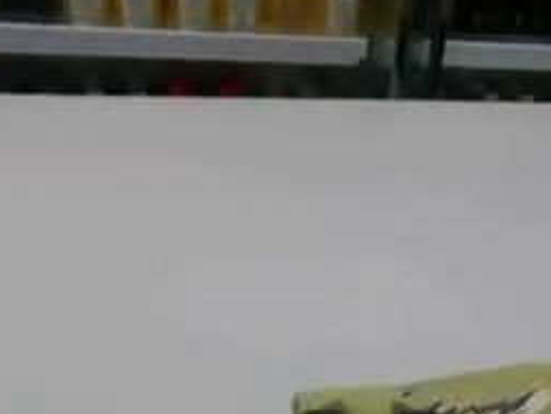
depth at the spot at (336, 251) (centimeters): 37.0
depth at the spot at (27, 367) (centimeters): 27.4
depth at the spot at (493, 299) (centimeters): 33.8
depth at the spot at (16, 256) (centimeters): 34.6
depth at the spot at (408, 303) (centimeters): 33.0
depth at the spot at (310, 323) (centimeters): 31.1
